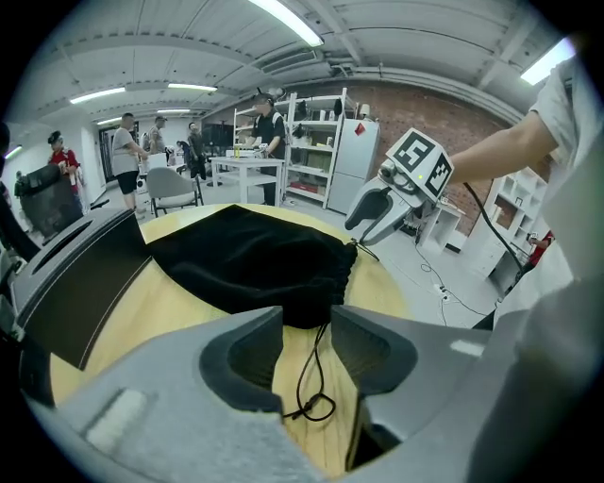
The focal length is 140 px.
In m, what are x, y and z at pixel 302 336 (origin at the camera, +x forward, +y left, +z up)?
(0.133, 0.002, -0.105)

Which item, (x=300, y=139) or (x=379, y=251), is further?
(x=300, y=139)

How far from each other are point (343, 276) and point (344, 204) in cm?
227.2

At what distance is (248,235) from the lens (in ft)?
0.862

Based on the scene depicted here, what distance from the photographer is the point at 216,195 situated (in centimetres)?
249.2

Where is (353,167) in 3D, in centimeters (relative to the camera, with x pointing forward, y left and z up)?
(197.3, -74.9, 105.5)

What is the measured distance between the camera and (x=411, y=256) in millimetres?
1579

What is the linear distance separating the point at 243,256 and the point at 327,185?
2.335m

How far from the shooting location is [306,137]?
2.234 m

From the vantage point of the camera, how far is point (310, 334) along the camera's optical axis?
0.135 meters

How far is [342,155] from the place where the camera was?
1.984m

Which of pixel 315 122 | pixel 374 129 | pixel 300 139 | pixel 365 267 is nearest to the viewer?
pixel 365 267

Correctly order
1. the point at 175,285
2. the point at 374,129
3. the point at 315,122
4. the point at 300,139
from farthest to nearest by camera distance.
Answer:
the point at 300,139 → the point at 315,122 → the point at 374,129 → the point at 175,285

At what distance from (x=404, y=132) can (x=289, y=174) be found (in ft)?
7.911

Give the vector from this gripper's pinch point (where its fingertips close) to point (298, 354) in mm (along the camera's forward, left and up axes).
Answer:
(8, 13, -64)

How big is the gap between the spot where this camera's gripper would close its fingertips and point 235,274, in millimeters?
129

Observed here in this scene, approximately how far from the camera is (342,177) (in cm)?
214.0

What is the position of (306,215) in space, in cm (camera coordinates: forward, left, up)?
(40.2, -0.6, 6.1)

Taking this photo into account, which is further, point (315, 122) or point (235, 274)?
point (315, 122)

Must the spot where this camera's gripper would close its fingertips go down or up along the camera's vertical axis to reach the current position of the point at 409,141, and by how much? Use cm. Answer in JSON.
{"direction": "up", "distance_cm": 19.5}

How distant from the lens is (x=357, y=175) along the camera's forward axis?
6.548 feet

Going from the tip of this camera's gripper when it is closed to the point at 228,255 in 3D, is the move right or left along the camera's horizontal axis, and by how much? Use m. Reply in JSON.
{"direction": "left", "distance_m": 0.129}

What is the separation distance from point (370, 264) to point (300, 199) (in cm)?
266.9

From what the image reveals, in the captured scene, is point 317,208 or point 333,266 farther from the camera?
point 317,208

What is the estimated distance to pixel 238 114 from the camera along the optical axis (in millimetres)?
2772

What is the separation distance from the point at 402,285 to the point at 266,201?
2142 millimetres

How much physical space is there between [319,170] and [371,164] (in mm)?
894
